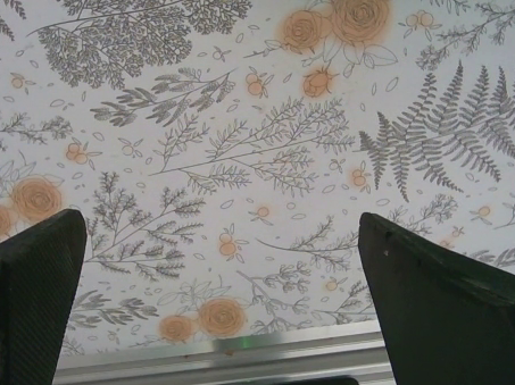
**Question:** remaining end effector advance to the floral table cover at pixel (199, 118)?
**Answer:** Roughly 16.1cm

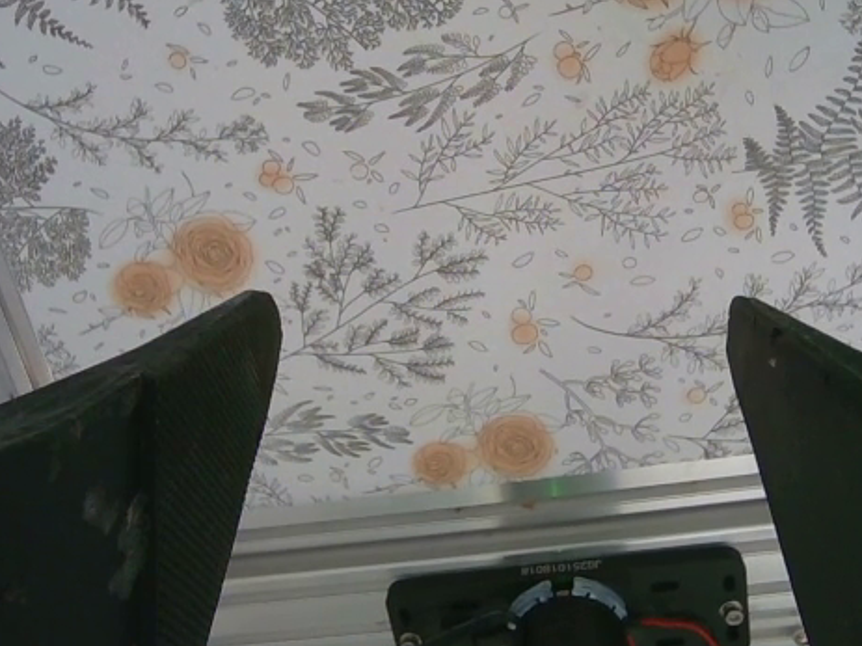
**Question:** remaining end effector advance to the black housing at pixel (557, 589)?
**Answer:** Roughly 2.0cm

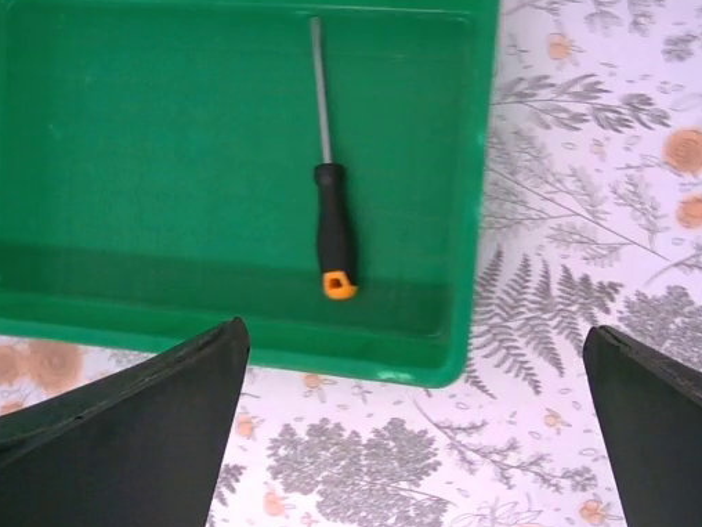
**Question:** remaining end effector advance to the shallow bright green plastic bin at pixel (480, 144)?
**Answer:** Roughly 16.0cm

